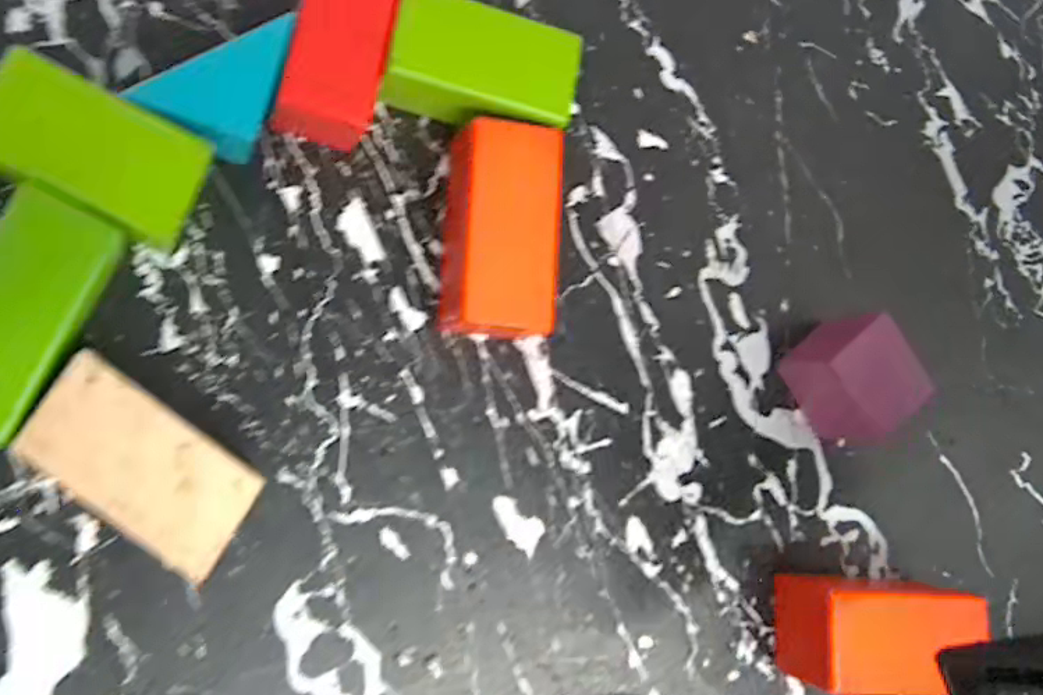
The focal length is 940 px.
Tip to tip, the wooden block near (110, 442) measures about 6 centimetres.
Going straight from the wooden block near (110, 442) to the orange block near (862, 634) covers 23 centimetres.
Checking the wooden block near (110, 442) against the orange block near (862, 634), the farther from the camera turns out to be the orange block.
